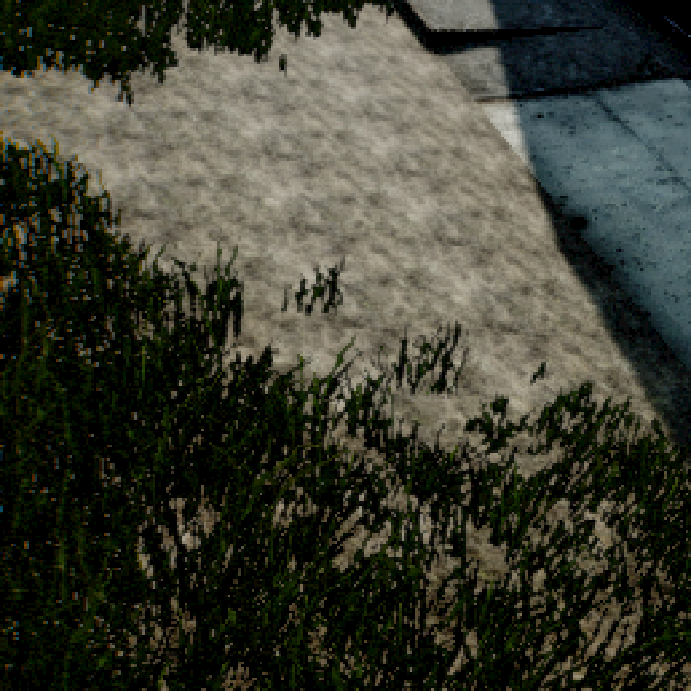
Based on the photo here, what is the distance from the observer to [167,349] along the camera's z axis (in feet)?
13.4

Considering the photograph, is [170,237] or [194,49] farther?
[194,49]

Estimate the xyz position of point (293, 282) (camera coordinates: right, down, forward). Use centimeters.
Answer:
(-25, -36, 518)

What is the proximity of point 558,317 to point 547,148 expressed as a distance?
2741 mm

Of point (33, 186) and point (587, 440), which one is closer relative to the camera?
point (587, 440)

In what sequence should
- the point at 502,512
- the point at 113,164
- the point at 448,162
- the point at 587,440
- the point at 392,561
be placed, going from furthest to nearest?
1. the point at 448,162
2. the point at 113,164
3. the point at 587,440
4. the point at 502,512
5. the point at 392,561

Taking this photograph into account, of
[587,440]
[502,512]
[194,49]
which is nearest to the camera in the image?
[502,512]

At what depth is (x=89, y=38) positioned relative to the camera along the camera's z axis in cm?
726

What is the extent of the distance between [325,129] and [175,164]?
1.49 meters

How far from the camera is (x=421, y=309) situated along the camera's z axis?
5.23 metres

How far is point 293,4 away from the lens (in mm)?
8726

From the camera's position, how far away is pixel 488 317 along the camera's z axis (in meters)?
5.32

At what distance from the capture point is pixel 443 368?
4334 millimetres

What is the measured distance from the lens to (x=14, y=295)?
4104 millimetres

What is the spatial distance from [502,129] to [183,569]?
596cm

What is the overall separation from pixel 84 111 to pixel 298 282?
7.16 feet

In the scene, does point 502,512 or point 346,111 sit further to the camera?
point 346,111

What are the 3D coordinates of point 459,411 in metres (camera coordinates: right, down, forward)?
(0.62, 0.35, 4.50)

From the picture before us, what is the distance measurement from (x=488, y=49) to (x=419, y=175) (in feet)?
11.2

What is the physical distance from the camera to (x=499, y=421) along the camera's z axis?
4.27m

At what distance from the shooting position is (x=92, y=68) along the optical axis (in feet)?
22.6

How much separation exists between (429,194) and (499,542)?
3495 mm

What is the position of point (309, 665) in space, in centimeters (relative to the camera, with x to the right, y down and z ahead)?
(-9, 98, 266)
